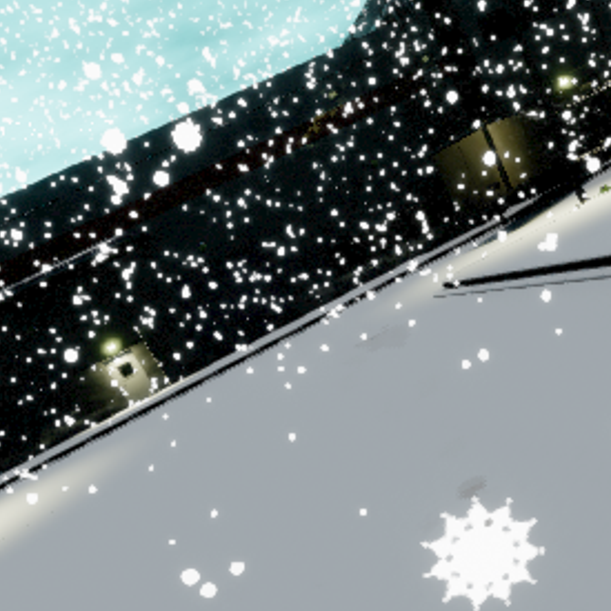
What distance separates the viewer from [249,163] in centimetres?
3938

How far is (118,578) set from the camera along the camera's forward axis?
30.6ft

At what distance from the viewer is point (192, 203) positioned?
39.1 meters

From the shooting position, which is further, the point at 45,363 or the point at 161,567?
the point at 45,363

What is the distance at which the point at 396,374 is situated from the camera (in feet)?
42.9

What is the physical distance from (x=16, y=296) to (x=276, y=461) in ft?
92.5

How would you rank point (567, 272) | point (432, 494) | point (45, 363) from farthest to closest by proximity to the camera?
1. point (45, 363)
2. point (567, 272)
3. point (432, 494)

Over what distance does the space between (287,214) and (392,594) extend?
35.2 meters

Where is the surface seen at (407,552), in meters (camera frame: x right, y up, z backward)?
(0.84, -2.04, -5.62)

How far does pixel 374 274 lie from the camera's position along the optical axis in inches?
1588

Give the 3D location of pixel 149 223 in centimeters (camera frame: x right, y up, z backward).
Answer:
(-733, 362, -3875)

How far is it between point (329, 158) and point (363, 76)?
15.0ft

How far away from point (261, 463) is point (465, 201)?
20402mm

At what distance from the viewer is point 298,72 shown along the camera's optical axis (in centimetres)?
3984

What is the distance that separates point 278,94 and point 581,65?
683 inches

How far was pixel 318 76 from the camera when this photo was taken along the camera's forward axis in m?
40.0

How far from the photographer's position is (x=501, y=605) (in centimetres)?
412

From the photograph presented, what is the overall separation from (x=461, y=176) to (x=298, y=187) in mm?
12354

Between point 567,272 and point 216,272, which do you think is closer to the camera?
point 567,272

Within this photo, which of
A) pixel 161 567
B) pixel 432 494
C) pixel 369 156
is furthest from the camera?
pixel 369 156

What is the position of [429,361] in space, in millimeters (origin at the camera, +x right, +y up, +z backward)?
(2249, -1010, -12699)

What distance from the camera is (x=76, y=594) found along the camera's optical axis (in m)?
9.63

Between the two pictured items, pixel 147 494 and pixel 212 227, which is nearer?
pixel 147 494
